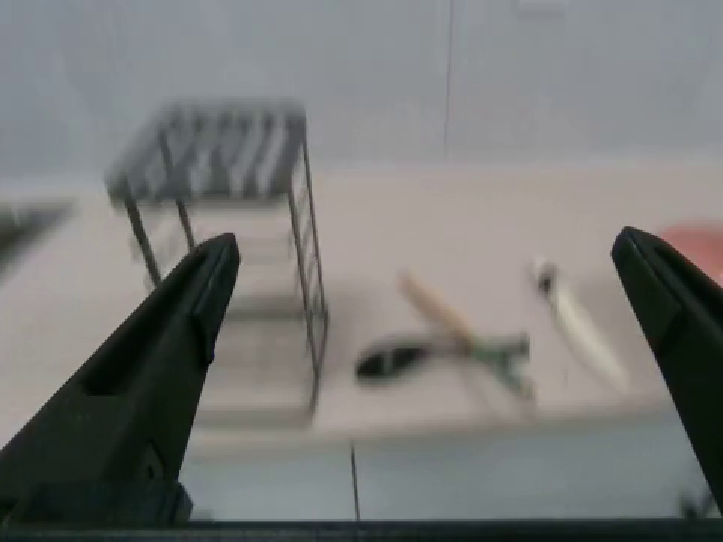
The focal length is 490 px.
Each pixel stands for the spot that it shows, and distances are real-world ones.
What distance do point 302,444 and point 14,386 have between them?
0.27m

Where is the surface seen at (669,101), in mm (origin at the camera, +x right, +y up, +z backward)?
(565, 311, -866)

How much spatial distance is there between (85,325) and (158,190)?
286mm

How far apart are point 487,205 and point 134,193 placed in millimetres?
549

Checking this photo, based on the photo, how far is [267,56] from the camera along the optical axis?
31.07 inches

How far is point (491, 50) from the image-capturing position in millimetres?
801

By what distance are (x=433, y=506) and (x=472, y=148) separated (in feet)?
2.07

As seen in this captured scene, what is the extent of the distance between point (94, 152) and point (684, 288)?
3.090ft

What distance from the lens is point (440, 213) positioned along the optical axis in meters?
0.72

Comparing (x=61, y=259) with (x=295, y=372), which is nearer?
(x=295, y=372)

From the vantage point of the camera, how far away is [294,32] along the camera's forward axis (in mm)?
773

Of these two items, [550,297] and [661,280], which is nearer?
[661,280]

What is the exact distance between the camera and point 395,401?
0.41 meters

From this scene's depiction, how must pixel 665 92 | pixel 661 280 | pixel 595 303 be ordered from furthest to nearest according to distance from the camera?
1. pixel 665 92
2. pixel 595 303
3. pixel 661 280

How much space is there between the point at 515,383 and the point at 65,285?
51.0 centimetres

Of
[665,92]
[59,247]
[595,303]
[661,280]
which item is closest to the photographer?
[661,280]

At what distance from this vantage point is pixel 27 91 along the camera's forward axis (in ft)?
2.64

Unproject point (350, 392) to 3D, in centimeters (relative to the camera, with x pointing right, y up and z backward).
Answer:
(-0.9, -10.5, -42.6)

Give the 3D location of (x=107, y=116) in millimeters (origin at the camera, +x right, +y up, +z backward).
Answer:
(-409, 250, -830)

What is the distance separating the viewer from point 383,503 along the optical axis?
0.46 metres

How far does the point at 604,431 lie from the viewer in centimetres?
42.1

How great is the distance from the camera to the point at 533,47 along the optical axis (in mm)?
801

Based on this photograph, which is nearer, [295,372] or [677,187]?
[295,372]
